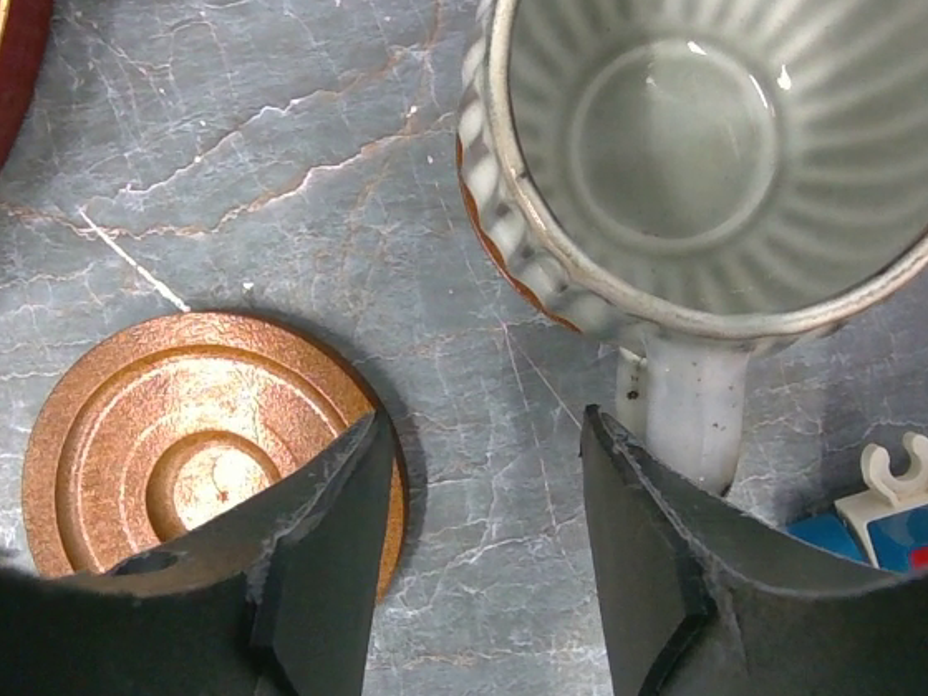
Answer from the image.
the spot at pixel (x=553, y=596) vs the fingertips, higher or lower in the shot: lower
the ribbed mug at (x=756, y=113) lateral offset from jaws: 7 centimetres right
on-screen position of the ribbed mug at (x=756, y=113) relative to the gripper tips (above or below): above
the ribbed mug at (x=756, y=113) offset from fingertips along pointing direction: 8 centimetres
